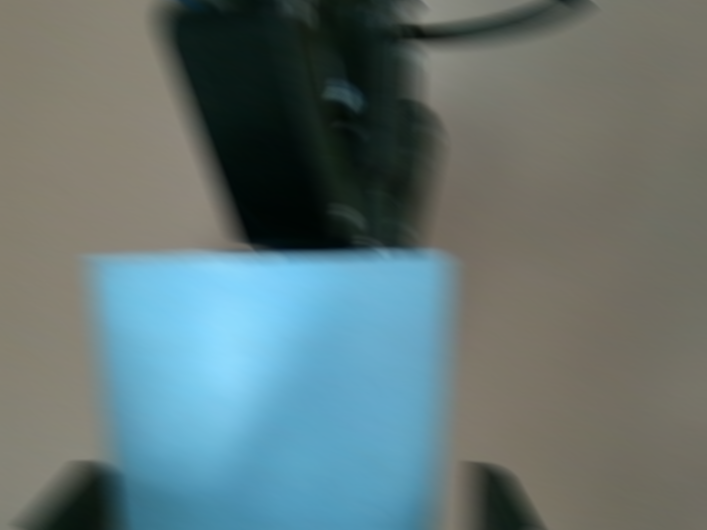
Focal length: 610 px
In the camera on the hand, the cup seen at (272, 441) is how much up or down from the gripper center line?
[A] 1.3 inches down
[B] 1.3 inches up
B
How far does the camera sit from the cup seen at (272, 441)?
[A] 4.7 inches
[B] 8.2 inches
A
